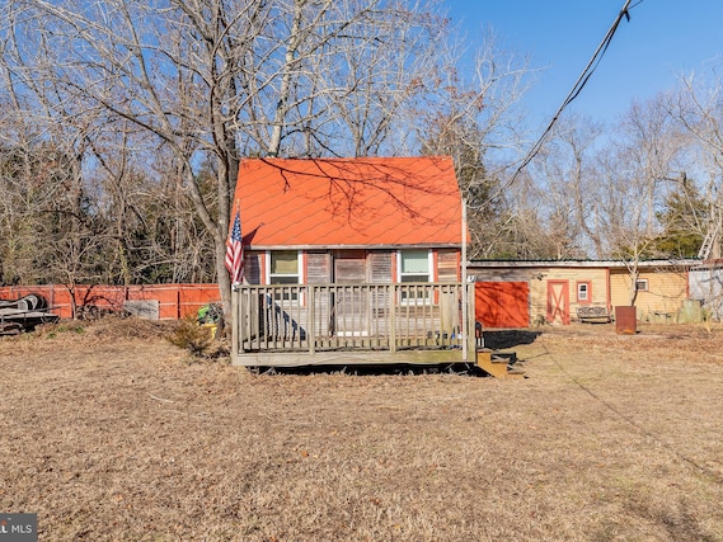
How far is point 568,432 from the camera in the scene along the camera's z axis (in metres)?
6.37

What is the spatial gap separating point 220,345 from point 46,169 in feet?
25.6

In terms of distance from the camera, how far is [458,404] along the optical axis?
799cm

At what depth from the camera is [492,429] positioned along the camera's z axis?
21.3 ft

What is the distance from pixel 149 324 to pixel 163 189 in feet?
29.3

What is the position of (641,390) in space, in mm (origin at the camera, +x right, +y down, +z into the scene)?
(4295, 1835, 8981)

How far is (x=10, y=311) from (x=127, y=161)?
9619 millimetres

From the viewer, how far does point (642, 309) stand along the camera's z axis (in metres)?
25.6

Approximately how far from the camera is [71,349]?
15401 millimetres

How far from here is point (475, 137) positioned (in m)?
26.5

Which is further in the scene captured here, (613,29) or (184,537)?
(613,29)

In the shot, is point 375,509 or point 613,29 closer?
point 375,509

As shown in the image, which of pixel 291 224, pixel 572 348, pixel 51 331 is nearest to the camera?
pixel 291 224

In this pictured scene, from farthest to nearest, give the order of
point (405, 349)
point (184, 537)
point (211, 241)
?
point (211, 241)
point (405, 349)
point (184, 537)

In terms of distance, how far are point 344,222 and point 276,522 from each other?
8.81 m

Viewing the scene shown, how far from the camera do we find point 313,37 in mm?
15363

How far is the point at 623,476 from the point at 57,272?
2443 cm

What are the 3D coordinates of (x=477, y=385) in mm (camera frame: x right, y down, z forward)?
(1893, 1873, 9543)

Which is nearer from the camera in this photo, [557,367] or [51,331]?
[557,367]

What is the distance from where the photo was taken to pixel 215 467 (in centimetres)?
512

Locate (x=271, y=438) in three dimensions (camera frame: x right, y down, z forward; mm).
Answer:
(-954, 1773, 6139)

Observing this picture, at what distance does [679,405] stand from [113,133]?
14.4 metres

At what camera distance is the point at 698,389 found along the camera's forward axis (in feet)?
29.9
